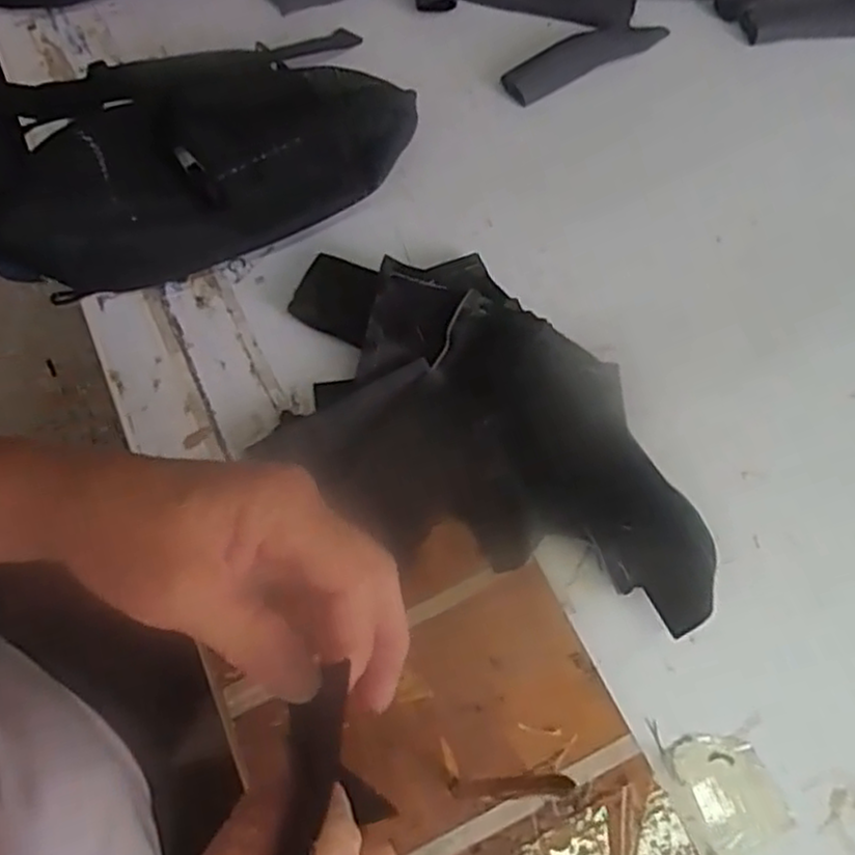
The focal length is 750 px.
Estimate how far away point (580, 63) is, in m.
0.563
